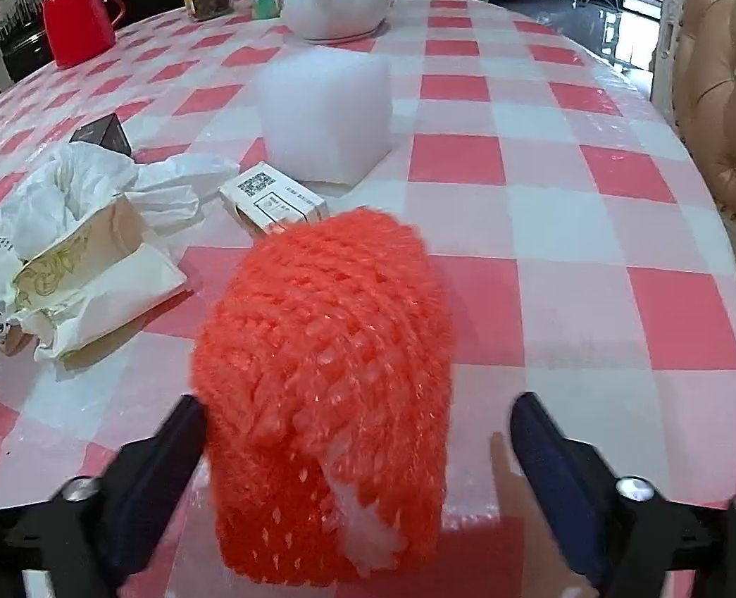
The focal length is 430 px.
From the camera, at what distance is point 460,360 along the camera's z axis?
0.532 feet

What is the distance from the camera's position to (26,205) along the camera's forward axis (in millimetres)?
168

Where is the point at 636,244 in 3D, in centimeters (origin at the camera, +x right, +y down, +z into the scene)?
(13.9, -2.7, 19.3)

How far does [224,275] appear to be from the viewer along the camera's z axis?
7.99 inches

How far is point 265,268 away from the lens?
0.122 metres

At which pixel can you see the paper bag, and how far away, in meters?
[75, 267], 0.167 meters

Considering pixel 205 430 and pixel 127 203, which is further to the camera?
pixel 127 203

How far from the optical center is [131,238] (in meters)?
0.187

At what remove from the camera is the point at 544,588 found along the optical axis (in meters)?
0.105

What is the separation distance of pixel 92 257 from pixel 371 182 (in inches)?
6.10

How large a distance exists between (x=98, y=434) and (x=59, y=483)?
3.0 cm

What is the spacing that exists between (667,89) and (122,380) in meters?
0.828

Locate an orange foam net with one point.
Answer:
(328,372)

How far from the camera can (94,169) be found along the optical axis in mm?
196

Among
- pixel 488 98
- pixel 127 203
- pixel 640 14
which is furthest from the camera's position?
pixel 640 14

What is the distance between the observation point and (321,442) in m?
0.092

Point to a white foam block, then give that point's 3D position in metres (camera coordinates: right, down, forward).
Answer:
[328, 119], at (-0.019, -0.089, 0.202)

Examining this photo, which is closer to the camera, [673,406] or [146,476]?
[146,476]

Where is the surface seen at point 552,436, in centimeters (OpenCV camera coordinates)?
(4.1, 3.1, 8.7)

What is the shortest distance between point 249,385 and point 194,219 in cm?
17.1
